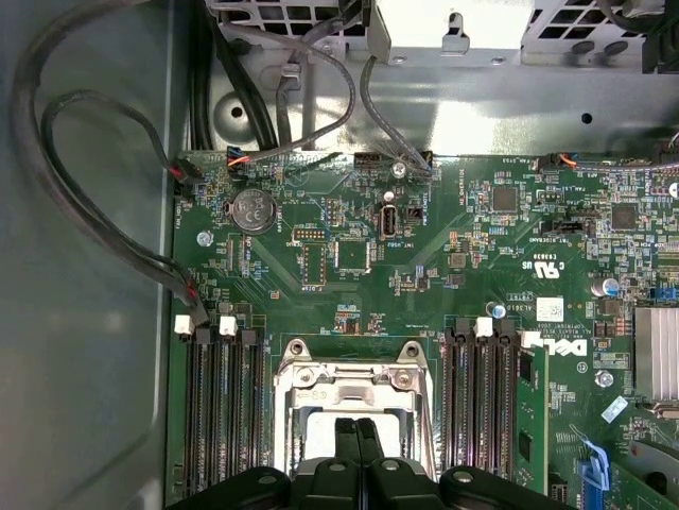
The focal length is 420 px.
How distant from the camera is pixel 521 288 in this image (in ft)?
0.67

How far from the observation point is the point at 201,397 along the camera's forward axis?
20.2cm

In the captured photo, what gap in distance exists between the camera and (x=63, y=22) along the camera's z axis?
115mm

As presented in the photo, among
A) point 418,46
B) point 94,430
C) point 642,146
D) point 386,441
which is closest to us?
point 418,46

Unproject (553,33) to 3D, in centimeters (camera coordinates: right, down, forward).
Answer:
(10.6, -11.3, 20.7)

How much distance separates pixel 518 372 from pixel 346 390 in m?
0.08

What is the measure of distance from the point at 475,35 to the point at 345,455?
130 millimetres

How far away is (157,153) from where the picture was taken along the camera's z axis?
0.17 metres

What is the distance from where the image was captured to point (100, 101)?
136 millimetres

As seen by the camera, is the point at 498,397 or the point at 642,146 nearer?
the point at 498,397

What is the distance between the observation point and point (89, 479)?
14.7cm

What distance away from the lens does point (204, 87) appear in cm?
22.4

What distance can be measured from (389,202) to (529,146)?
8.7cm

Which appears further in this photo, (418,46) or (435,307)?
(435,307)

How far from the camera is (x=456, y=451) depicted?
19.8cm

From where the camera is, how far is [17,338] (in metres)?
0.11

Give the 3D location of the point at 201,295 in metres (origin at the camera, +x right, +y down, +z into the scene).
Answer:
(-0.065, 0.017, 0.195)

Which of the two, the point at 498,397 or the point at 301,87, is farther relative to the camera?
the point at 301,87

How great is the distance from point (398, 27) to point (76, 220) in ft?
0.36

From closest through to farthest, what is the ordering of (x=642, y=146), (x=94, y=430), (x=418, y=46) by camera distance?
(x=418, y=46) → (x=94, y=430) → (x=642, y=146)

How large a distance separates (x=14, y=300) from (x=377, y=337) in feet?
0.47

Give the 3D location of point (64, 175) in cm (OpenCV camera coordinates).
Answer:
(-7.8, -2.4, 11.8)

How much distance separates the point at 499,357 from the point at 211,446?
0.14 m
